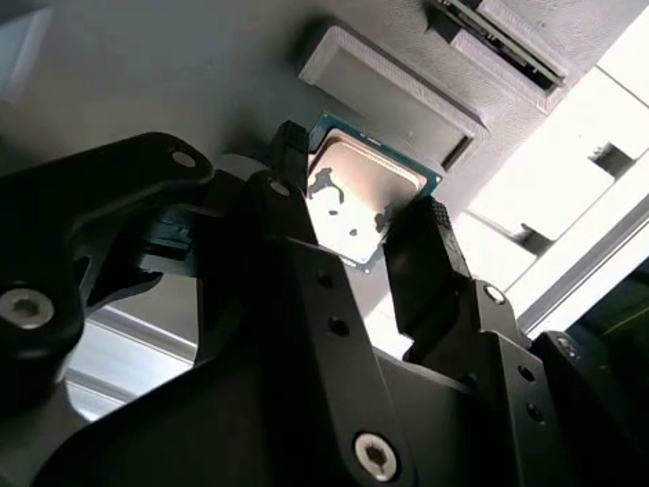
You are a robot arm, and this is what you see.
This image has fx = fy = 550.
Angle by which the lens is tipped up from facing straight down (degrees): 33 degrees
